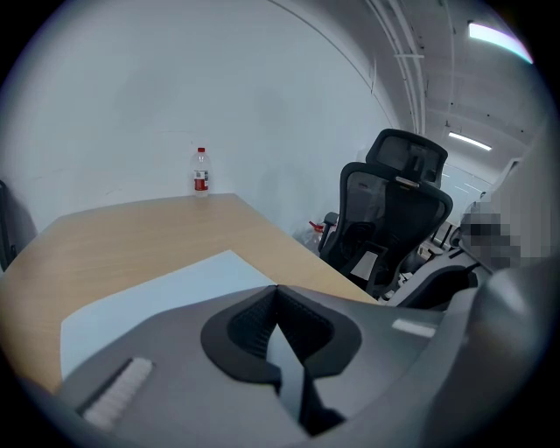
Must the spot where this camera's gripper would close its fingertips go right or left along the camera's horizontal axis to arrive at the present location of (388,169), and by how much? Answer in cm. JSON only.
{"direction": "right", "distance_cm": 42.1}

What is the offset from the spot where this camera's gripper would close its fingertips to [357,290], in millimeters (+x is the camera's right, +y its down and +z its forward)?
(150, 86, 115)

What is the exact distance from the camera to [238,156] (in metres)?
0.652

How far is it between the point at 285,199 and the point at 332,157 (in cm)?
62.1

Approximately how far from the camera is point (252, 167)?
72.6cm

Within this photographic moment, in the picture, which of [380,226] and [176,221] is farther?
[380,226]

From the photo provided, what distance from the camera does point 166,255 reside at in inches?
9.24

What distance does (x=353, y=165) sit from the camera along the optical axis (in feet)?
1.656

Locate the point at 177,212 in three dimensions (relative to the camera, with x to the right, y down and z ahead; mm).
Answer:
(-374, -36, 415)

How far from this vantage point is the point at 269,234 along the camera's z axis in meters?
0.377

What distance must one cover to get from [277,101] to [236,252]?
2.797 ft

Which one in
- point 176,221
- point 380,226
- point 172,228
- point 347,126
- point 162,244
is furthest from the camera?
point 347,126

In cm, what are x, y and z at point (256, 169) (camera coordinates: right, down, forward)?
(-13.1, -31.3, 74.6)

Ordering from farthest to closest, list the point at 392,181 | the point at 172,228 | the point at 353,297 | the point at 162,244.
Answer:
the point at 392,181, the point at 172,228, the point at 162,244, the point at 353,297

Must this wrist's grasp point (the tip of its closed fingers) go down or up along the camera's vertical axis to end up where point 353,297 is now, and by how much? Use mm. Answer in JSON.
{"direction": "down", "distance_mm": 90}

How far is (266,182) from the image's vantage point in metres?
0.824

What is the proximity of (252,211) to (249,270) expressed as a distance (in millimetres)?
311

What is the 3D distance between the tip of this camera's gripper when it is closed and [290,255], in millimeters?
198

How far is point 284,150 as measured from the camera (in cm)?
80.0

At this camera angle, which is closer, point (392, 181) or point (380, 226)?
point (392, 181)

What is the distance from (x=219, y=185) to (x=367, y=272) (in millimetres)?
908

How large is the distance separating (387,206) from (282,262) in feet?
1.809

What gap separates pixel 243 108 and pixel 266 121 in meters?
0.150

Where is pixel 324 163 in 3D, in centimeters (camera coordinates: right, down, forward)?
(39.7, -51.7, 106.9)

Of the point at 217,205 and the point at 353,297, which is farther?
the point at 217,205

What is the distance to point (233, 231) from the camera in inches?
14.33

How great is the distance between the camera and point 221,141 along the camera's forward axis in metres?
0.568
